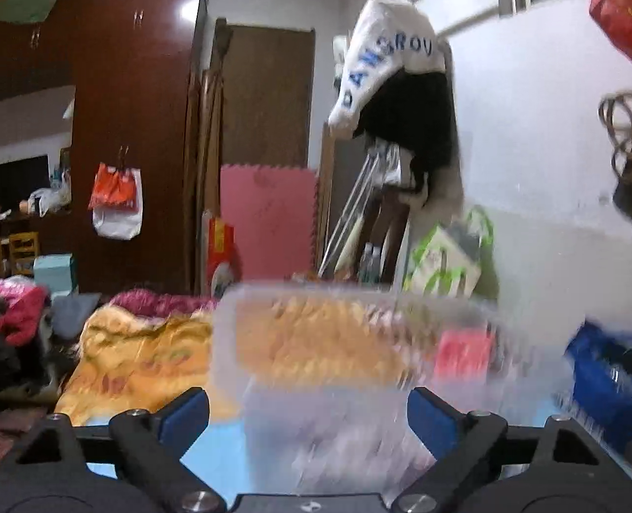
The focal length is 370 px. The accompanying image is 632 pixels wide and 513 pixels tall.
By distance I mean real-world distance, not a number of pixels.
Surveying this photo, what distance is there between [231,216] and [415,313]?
244.1 cm

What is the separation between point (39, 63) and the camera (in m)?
1.710

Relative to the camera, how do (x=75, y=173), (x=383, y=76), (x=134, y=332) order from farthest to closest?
(x=75, y=173) → (x=383, y=76) → (x=134, y=332)

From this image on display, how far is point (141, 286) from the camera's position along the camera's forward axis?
2228mm

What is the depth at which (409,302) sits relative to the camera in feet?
1.257

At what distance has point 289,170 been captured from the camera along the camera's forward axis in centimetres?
275.5

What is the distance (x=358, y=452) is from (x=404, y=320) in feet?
0.585

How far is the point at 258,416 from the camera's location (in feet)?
0.641

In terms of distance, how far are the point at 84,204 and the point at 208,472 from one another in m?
2.327

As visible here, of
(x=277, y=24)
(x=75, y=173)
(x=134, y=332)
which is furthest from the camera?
(x=277, y=24)

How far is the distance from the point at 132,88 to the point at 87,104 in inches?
12.52

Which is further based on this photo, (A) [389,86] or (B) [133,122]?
(B) [133,122]

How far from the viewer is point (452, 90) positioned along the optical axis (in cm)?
128.8

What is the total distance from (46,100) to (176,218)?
1605 millimetres

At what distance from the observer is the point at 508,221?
1023 mm

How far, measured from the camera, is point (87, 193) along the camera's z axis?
2029 mm

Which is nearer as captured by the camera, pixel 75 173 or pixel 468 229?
pixel 468 229

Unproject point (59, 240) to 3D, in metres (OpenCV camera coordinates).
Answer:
(-1.694, -0.167, 2.030)

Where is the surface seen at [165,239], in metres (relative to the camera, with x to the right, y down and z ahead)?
(-0.950, -0.130, 2.217)

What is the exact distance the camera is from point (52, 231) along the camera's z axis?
2007 mm

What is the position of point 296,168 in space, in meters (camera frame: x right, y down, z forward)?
(-0.147, -0.675, 2.769)

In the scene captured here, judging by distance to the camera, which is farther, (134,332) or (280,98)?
(280,98)

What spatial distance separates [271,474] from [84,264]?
2.411 m
